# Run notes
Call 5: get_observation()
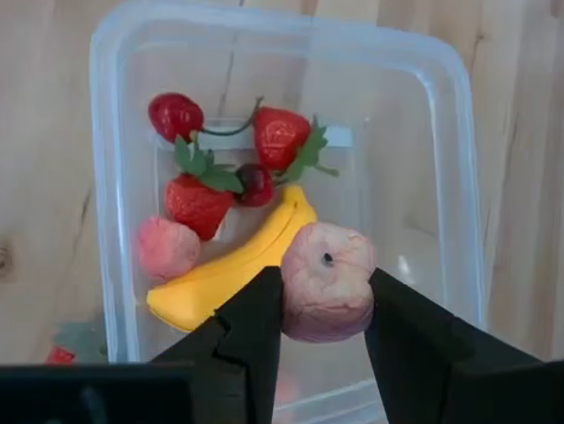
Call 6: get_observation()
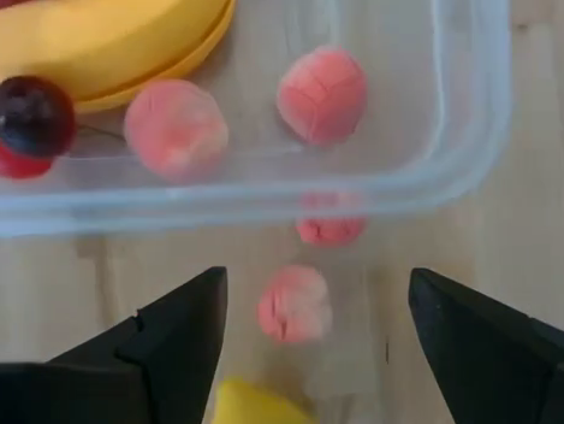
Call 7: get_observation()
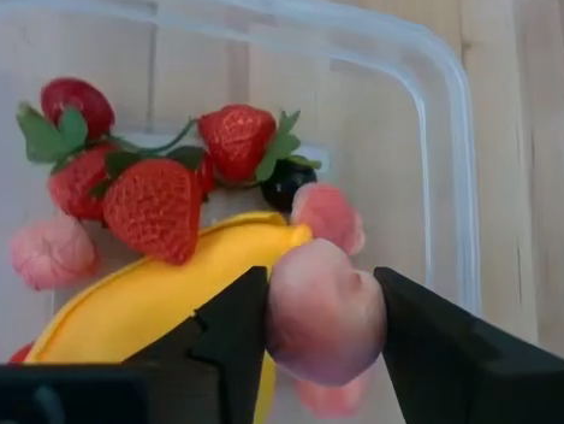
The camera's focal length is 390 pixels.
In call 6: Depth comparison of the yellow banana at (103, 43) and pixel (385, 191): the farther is pixel (385, 191).
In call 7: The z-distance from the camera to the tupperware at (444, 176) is 19.8 cm.
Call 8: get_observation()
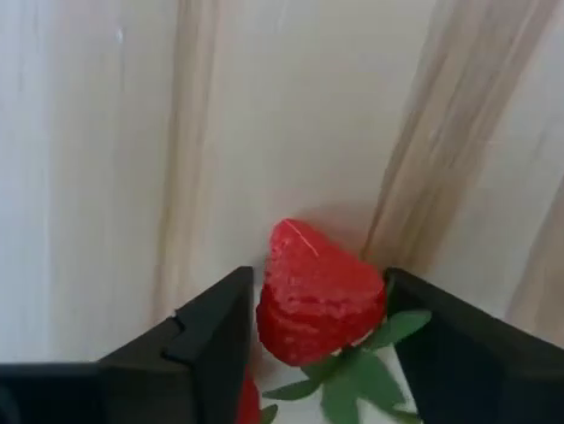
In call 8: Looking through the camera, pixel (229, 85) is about 9.2 cm away.
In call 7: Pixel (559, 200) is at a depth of 22.5 cm.
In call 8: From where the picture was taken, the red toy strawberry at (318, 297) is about 8.2 cm away.
